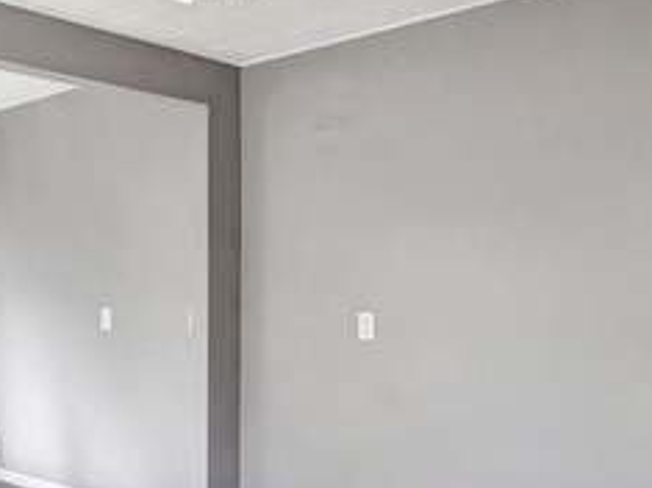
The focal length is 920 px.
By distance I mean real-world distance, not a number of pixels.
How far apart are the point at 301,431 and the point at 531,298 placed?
1321 millimetres

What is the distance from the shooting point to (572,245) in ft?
11.8

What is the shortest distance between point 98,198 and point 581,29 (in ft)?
9.29

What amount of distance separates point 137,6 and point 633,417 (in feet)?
7.92

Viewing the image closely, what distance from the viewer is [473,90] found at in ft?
12.8

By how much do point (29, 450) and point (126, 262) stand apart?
151 centimetres

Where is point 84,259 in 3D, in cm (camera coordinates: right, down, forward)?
(-144, 9, 537)

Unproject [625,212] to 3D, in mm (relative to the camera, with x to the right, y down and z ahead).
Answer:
(1043, -97, 3483)

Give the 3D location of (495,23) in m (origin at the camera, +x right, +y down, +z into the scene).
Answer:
(0.64, -0.84, 3.85)

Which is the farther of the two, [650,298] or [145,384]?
[145,384]

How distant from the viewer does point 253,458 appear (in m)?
4.56

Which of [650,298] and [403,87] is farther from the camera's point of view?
[403,87]

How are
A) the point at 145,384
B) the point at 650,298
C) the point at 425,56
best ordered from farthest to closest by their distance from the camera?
the point at 145,384, the point at 425,56, the point at 650,298

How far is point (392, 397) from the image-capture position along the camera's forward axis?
4.06 m

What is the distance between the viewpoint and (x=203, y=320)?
4466 mm

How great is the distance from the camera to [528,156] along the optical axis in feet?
12.2

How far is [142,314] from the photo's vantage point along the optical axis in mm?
5042

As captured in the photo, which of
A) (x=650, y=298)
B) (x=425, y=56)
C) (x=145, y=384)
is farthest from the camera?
(x=145, y=384)

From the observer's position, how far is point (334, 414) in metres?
4.25

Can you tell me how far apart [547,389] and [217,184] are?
187 cm

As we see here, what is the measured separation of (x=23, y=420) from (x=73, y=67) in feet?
9.06

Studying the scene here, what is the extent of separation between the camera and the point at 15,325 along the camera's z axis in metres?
5.80

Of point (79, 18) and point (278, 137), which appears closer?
point (79, 18)
